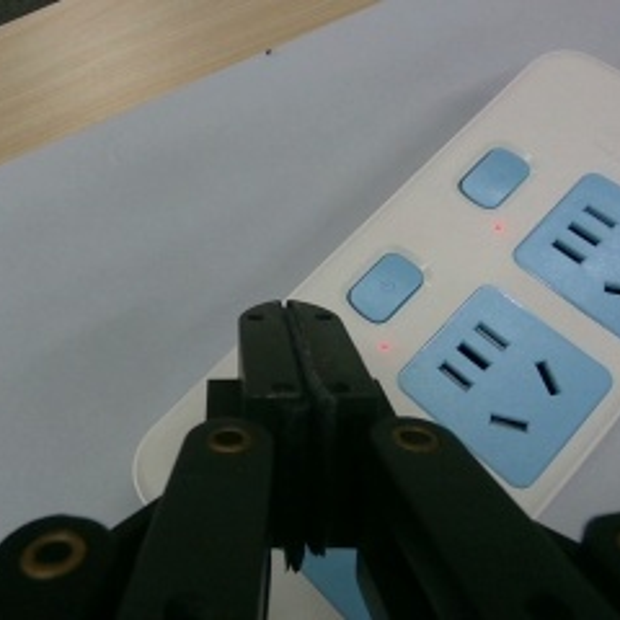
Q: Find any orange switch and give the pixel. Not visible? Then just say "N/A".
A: N/A
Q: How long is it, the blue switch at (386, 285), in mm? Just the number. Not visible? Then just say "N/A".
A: 18
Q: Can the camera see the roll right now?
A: No.
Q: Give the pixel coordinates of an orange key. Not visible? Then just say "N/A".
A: N/A
